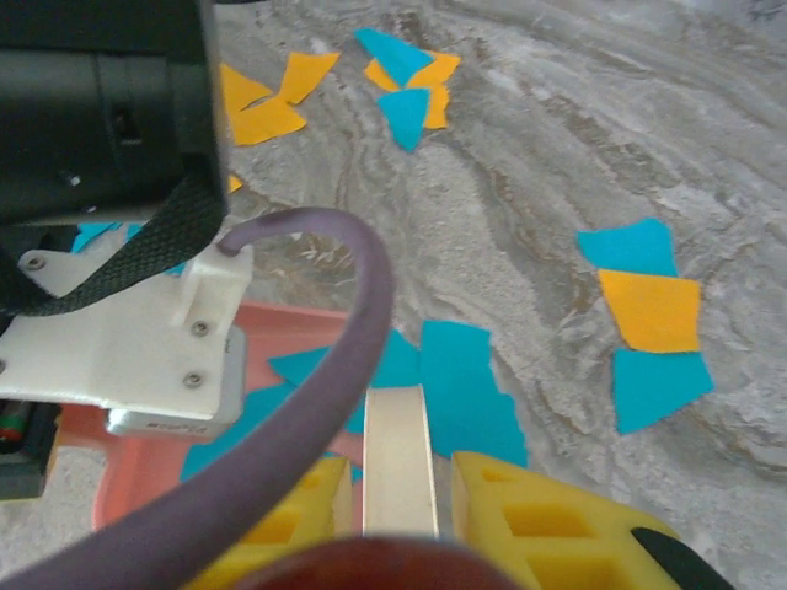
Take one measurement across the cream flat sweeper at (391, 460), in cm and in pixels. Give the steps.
Actual size: about 1.3 cm
Opposite edges: (363, 460), (432, 460)
Size in the image = 432 - 363 = 69 px
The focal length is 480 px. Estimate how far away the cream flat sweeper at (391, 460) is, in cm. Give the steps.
Distance = focal length * actual size / size in the image = 480 * 1.3 / 69 = 9.0 cm
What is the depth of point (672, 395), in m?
0.284
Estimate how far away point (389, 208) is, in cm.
33.6
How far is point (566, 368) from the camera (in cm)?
28.9
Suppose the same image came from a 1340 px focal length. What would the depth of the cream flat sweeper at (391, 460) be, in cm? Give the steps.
Distance = focal length * actual size / size in the image = 1340 * 1.3 / 69 = 25.2 cm
